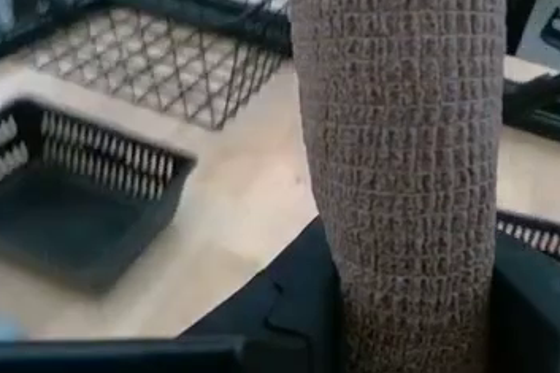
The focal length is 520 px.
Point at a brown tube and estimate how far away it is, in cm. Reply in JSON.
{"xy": [392, 83], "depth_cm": 6.7}
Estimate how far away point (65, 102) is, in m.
0.48
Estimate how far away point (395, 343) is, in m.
0.07
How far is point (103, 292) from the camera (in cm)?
33.0
